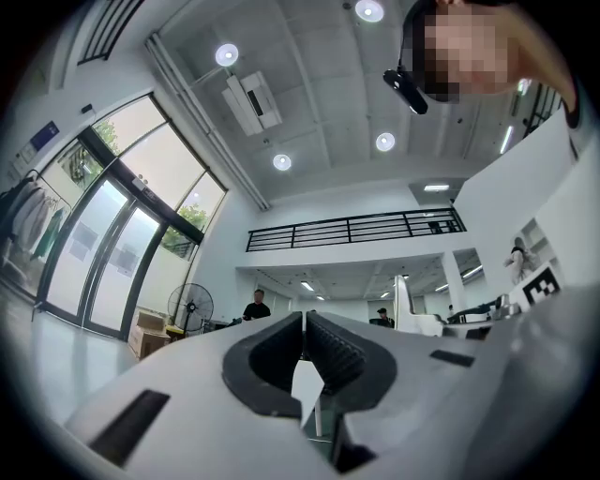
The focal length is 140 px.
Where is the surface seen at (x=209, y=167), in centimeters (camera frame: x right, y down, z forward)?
(-268.0, -213.2, 344.9)

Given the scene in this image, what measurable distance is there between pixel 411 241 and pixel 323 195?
9.691 feet

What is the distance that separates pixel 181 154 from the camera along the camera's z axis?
264.9 cm

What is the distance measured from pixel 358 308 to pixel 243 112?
344.35 inches

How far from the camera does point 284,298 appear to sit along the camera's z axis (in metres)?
6.760

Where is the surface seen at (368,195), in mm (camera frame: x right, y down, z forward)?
(2084, -1371, 3996)

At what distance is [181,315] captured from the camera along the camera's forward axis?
2.158 m

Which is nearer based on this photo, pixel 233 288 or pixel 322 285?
pixel 233 288

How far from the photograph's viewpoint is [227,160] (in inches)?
138.21

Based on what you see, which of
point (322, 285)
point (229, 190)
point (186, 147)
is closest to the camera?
point (186, 147)

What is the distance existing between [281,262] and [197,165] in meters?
3.615

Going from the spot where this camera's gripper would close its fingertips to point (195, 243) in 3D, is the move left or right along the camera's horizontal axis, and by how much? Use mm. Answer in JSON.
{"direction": "left", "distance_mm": 2652}

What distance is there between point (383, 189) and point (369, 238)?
1879 mm

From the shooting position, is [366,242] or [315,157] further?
[315,157]

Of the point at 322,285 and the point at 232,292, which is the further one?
the point at 322,285

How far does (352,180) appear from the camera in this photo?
4.361 m

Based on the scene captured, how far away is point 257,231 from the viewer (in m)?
4.470

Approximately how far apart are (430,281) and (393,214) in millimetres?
4158

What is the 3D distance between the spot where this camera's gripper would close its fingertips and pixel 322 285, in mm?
5543

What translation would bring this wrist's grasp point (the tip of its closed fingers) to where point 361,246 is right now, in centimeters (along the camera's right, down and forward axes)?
(135.7, 8.6, 294.1)

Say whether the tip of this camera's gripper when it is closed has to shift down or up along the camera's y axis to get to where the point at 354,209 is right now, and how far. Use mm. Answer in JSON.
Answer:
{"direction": "up", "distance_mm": 933}

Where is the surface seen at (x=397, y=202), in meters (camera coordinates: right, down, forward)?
(2.797, -1.098, 3.547)

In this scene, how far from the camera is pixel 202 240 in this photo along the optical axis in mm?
3172

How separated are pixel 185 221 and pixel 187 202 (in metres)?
0.526

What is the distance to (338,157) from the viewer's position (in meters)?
4.670

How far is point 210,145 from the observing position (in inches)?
121.41

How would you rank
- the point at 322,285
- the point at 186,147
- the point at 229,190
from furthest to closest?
the point at 322,285 → the point at 229,190 → the point at 186,147
